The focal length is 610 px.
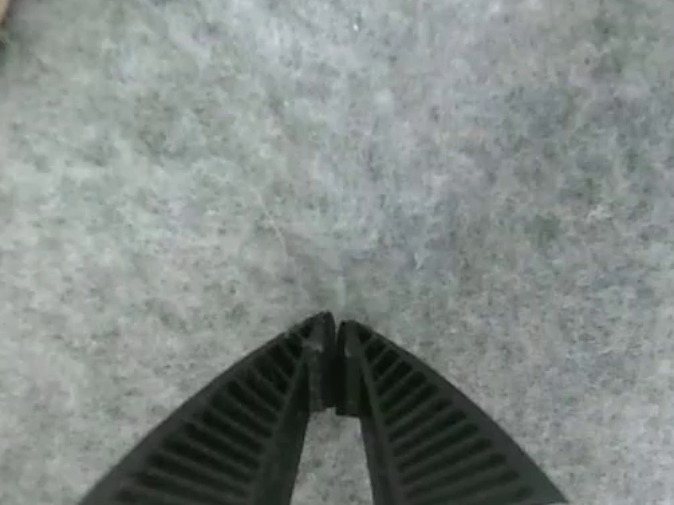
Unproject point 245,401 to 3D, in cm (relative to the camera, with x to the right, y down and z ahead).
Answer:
(-1.5, 2.4, 10.2)

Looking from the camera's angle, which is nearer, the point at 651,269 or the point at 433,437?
the point at 433,437

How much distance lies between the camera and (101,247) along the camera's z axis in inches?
4.59

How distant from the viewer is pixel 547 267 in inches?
4.89

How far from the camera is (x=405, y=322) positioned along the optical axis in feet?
0.408

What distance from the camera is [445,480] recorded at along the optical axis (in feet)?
0.277

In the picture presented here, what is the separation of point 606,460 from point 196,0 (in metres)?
0.127

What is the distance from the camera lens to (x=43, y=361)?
0.120 meters

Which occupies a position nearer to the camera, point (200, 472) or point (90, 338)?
point (200, 472)

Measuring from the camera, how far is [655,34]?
4.57 inches

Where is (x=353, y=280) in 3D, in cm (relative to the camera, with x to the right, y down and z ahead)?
(0.3, 0.6, 12.1)

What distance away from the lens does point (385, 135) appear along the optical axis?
0.116m

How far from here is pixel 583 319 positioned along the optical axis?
127 mm

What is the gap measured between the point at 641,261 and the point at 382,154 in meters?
0.059

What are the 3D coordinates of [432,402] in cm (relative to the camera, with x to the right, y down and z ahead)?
(1.5, 2.4, 9.8)

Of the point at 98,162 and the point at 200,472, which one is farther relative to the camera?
the point at 98,162

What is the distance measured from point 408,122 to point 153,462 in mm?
73

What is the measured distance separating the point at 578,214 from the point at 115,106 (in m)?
0.092

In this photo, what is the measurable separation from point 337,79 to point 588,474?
0.101 meters

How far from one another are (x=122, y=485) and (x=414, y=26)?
9.0cm

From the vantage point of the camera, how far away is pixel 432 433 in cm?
9.3
